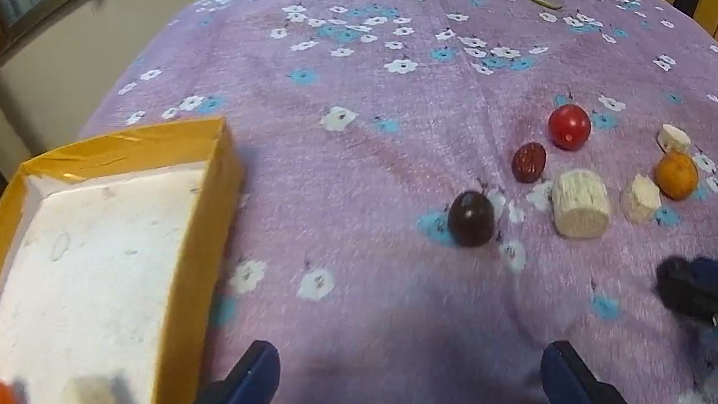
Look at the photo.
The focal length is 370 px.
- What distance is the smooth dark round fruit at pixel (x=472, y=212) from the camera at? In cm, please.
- Estimated at 17.5 cm.
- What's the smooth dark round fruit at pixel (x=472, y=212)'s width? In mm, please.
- Just about 23 mm.
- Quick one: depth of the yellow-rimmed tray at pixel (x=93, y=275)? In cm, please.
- Estimated at 17.2 cm.
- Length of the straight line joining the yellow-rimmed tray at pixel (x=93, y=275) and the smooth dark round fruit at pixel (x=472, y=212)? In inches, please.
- About 9.3 in.
